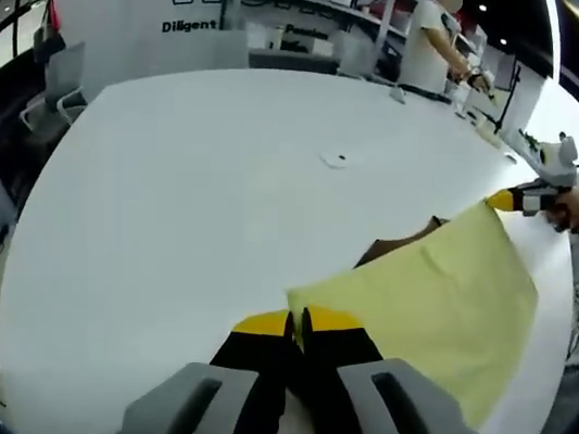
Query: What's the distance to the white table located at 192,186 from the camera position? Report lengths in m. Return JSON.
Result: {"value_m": 0.235}
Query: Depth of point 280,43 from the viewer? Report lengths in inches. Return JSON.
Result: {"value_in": 60.9}
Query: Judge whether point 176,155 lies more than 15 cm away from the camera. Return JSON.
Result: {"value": true}
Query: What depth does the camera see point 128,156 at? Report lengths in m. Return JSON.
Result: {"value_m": 0.253}
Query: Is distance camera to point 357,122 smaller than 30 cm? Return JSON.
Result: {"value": false}
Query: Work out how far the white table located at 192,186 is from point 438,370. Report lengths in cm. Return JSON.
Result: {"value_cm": 28.9}
